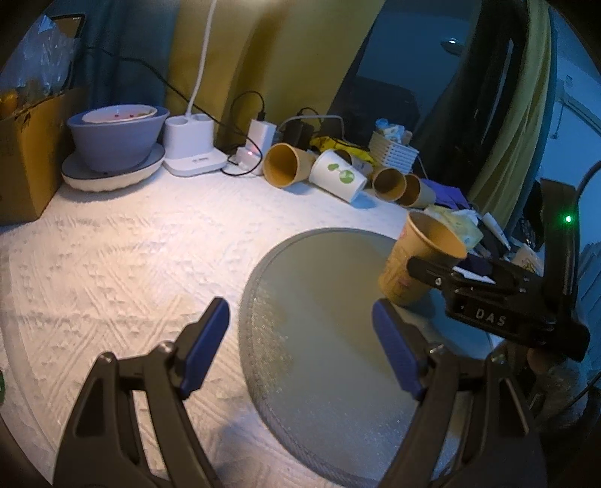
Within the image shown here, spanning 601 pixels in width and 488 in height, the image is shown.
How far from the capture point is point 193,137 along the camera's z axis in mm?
313

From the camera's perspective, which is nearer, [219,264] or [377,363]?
[377,363]

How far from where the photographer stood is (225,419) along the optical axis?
0.334 feet

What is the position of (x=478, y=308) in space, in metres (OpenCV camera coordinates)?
(0.108, 0.040, 0.104)

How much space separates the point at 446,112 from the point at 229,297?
1.217 m

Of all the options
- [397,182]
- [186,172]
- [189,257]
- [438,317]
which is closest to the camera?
[189,257]

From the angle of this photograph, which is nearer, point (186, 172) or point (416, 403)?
point (416, 403)

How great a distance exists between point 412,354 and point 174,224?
0.775 feet

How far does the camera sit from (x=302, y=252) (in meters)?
0.245

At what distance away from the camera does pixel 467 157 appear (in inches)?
33.35

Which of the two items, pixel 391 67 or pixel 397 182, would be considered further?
pixel 391 67

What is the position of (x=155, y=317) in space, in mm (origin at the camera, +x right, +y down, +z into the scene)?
(-104, 54, 136)

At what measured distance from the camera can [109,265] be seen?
14.9 centimetres

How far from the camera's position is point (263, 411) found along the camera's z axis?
0.368 feet

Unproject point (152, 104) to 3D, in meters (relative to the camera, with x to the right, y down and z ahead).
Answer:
(-0.245, -0.231, 0.274)

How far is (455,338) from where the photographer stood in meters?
0.201

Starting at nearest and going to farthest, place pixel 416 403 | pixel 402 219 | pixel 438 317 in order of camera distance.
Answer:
pixel 416 403, pixel 438 317, pixel 402 219

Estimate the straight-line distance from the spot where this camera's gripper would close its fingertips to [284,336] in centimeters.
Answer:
4.8

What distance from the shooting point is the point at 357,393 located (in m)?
0.136

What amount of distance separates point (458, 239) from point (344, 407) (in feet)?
0.633

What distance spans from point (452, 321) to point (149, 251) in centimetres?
33.5

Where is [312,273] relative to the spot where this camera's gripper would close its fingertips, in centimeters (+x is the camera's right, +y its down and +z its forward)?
(1.4, -0.4, 9.4)

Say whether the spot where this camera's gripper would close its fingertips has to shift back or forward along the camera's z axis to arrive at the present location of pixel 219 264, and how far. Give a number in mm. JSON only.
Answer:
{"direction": "forward", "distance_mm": 68}

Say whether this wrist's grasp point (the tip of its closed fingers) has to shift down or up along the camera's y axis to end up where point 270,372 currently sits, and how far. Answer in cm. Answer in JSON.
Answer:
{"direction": "down", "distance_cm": 5.2}

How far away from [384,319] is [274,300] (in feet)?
0.348

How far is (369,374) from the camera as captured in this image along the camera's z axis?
0.151 metres

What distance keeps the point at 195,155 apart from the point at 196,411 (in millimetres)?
355
